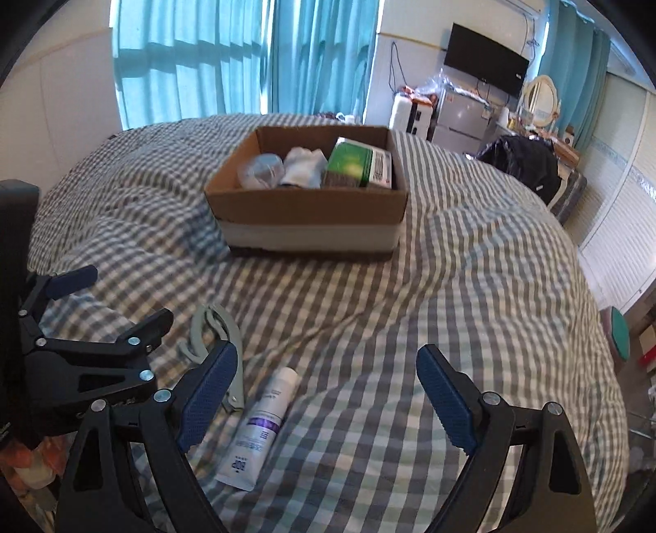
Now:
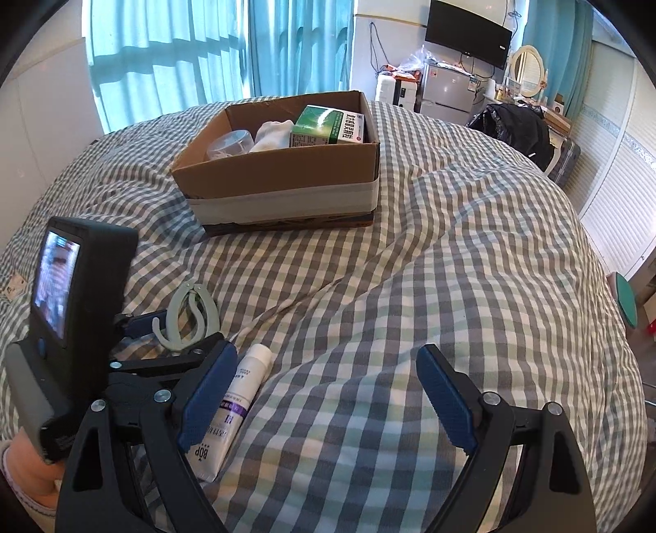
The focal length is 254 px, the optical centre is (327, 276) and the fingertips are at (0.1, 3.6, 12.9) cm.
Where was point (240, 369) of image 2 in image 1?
[271, 389]
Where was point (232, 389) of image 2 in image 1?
[265, 408]
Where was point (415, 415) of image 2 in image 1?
[427, 436]
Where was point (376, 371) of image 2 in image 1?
[395, 399]
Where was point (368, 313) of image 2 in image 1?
[388, 348]
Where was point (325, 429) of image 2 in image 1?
[355, 446]
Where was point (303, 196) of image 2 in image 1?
[331, 232]
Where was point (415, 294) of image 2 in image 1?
[429, 333]
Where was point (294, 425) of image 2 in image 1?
[328, 443]
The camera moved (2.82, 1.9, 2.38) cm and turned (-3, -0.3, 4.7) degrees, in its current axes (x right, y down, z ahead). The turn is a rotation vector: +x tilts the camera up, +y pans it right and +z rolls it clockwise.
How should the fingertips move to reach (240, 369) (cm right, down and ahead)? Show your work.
Match in image 1: (271, 389)
Lens distortion: too large to triangulate
Depth by eye ≈ 16.9 cm
Right of the camera ≈ -6.4 cm
Down from the camera ≈ 6.8 cm
Offset = (right, down, depth) - fingertips = (-6.4, 6.8, 16.9) - (0.1, 3.6, 12.9) = (-6.5, 3.2, 4.0) cm
Would closing now pinch that exact spot? no
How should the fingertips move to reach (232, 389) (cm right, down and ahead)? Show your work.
Match in image 1: (265, 408)
Lens distortion: too large to triangulate
Depth by eye ≈ 15.2 cm
Right of the camera ≈ -6.5 cm
Down from the camera ≈ 7.8 cm
Offset = (right, down, depth) - fingertips = (-6.5, 7.8, 15.2) - (0.1, 3.6, 12.9) = (-6.6, 4.2, 2.3) cm
Would closing now pinch that exact spot? no
